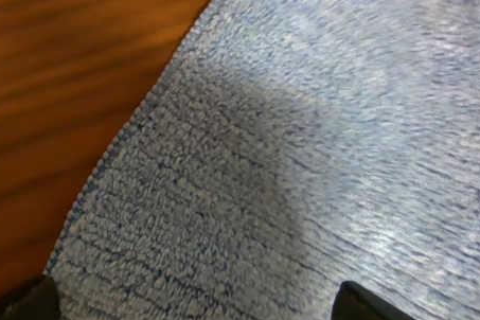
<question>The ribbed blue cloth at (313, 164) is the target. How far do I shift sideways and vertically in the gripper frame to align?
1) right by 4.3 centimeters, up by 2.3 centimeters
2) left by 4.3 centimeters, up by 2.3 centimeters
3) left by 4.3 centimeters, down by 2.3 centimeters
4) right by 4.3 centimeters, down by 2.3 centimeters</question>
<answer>1</answer>
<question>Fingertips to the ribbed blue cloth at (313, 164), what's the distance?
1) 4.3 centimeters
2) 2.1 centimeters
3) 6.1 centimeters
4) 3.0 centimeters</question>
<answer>3</answer>
